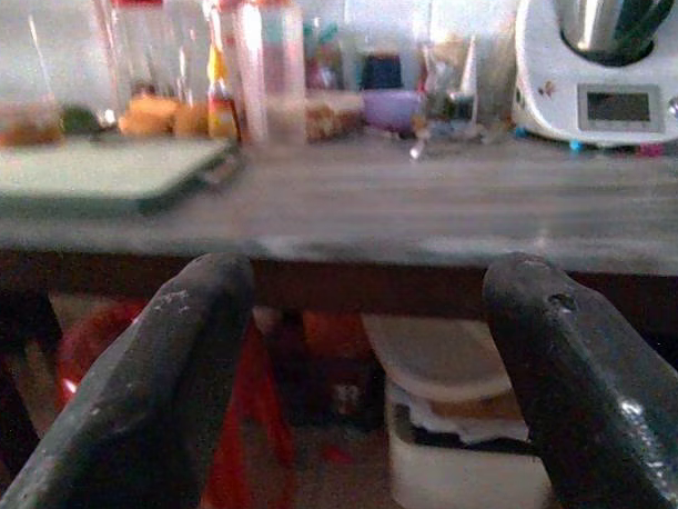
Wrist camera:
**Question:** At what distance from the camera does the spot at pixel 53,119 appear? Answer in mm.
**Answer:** 684

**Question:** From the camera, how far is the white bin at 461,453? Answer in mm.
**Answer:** 768

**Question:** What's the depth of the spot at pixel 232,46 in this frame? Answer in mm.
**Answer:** 632

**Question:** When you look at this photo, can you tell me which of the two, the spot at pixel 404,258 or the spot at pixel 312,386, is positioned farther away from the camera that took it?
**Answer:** spot at pixel 312,386

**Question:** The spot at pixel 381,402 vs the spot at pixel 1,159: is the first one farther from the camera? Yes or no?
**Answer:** Yes.

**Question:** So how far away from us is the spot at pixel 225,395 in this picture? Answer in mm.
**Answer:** 83

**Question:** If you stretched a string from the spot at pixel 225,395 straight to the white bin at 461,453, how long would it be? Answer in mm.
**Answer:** 788

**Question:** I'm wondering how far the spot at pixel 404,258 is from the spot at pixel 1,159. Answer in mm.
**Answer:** 528

